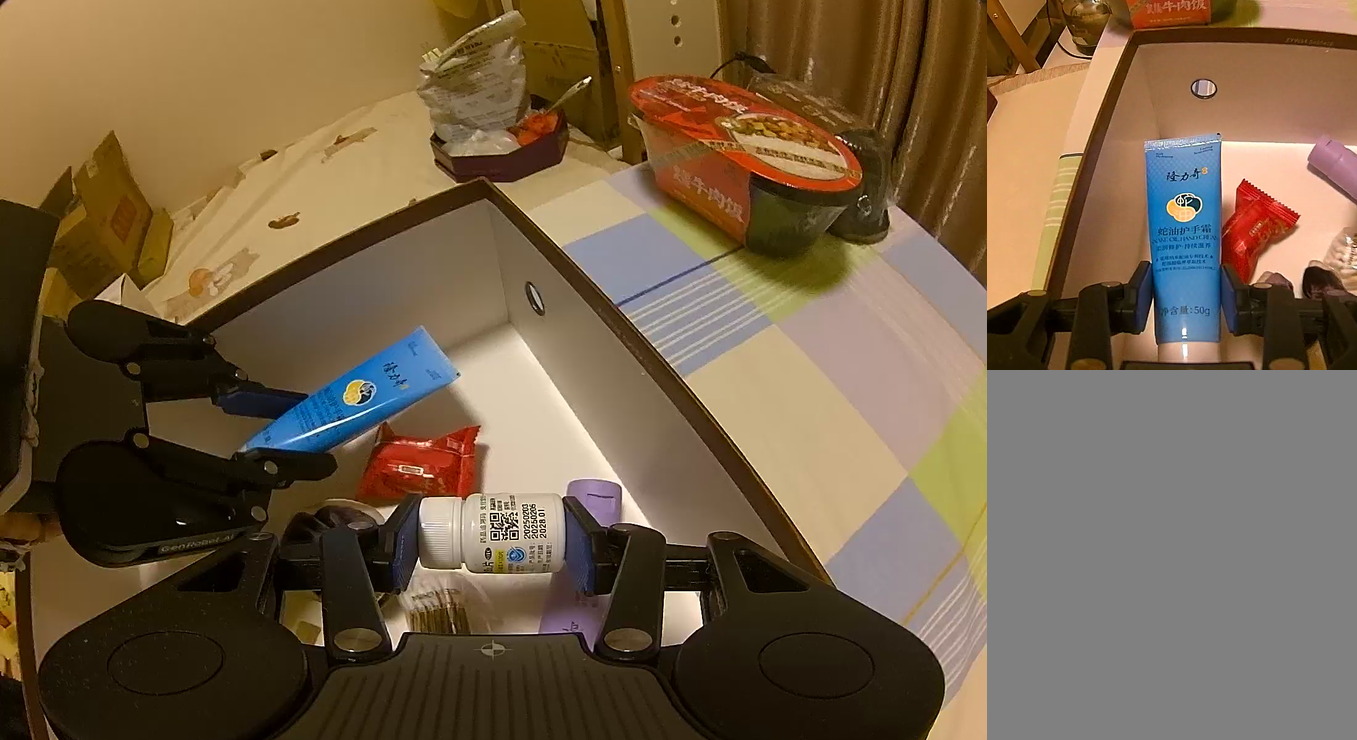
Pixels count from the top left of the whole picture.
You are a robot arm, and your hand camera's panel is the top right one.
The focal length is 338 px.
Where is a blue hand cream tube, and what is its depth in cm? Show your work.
Position in the image: (1184, 215)
Opposite edges: (1150, 248), (1220, 248)
Size in pixels = 1220 - 1150 = 70 px
Actual size ≈ 3.0 cm
Distance = focal length * actual size / size in pixels = 338 * 3.0 / 70 = 14.5 cm
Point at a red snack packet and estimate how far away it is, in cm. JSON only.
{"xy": [1256, 229], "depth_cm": 21.8}
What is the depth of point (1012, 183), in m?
0.644
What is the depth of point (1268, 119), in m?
0.269
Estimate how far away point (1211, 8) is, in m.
0.371
